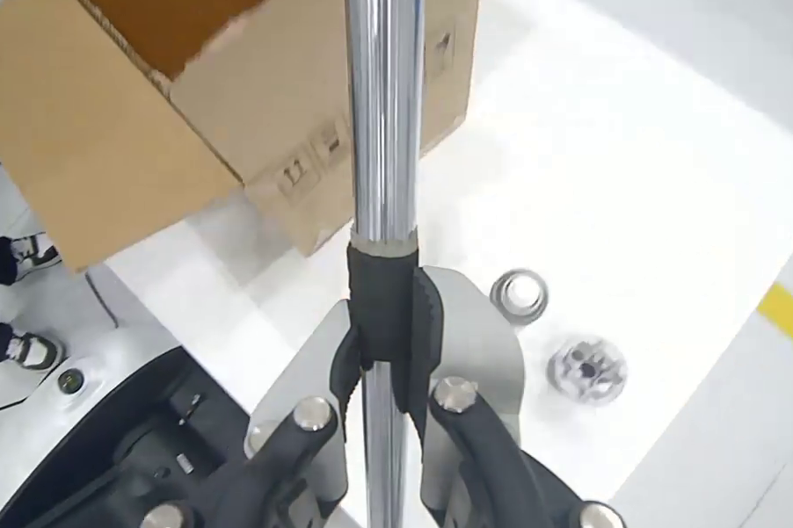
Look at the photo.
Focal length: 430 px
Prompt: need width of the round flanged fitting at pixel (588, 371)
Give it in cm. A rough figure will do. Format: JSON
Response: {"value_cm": 6}

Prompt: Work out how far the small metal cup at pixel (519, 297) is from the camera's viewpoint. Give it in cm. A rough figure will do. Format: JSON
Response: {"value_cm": 32}

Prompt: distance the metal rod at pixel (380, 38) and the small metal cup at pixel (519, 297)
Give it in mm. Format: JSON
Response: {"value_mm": 265}

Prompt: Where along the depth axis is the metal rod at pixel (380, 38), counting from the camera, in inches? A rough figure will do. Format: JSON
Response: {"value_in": 3}

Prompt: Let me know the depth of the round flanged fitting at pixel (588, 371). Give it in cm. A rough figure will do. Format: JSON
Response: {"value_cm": 35}

